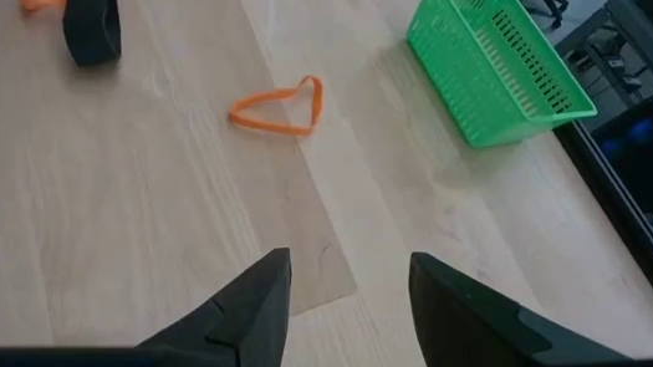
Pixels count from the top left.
Along the optical axis, the spot at pixel (603, 120) is offset behind the spot at pixel (54, 0) by 91.6 in.
Along the optical axis, the spot at pixel (285, 139) is offset behind the spot at pixel (215, 270) by 2.4 in.
Along the optical axis, the spot at pixel (500, 244) is offset behind the spot at pixel (228, 91) by 1.9 in.
Measured in 3D, the distance from the spot at pixel (228, 91) to the spot at pixel (500, 244) is 8.6 in.
The range from the camera to the spot at pixel (403, 125) is 12.2 in.
